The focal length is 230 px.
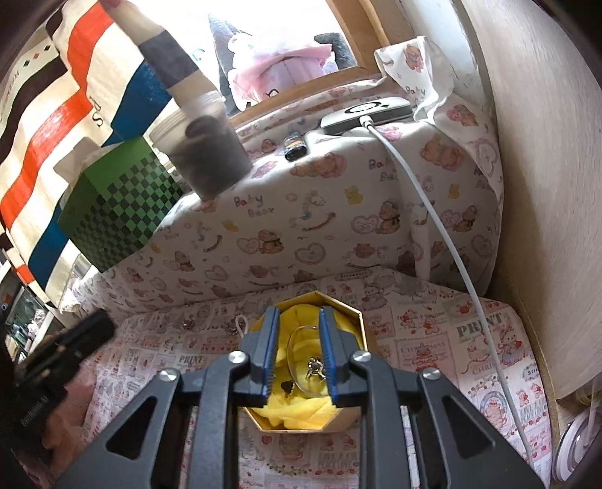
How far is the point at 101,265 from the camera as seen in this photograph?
28.0cm

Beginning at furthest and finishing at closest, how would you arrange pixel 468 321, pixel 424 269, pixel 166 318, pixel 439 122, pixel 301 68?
pixel 166 318, pixel 301 68, pixel 424 269, pixel 468 321, pixel 439 122

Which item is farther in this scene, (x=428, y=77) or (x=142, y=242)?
(x=142, y=242)

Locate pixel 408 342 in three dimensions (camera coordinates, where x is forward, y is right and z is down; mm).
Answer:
(184, 100, 81)

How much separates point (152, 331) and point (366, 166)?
1.385 ft

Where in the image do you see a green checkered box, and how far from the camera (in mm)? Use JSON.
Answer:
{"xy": [120, 214], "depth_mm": 215}

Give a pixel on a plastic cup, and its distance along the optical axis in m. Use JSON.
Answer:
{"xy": [207, 151], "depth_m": 0.206}

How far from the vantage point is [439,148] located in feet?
0.51

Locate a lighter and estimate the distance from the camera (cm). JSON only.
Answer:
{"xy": [294, 143], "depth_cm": 21.6}

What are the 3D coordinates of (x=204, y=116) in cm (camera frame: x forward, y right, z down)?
(18.3, -9.3, -13.4)

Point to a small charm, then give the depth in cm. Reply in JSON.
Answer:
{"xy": [315, 371], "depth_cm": 17.0}

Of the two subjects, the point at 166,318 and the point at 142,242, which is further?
the point at 166,318

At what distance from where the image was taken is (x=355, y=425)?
0.14 meters

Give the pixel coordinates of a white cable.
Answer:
(433, 211)

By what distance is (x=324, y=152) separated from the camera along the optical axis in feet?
0.60

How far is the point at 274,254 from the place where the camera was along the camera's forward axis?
26.6cm

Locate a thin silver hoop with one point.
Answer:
(292, 344)

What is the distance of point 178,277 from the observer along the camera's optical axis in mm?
311

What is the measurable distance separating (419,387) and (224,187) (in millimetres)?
239

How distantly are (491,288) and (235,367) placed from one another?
296mm

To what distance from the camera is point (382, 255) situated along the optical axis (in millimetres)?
251

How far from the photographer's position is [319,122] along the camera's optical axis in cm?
25.0

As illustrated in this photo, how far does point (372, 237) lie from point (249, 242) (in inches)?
5.31
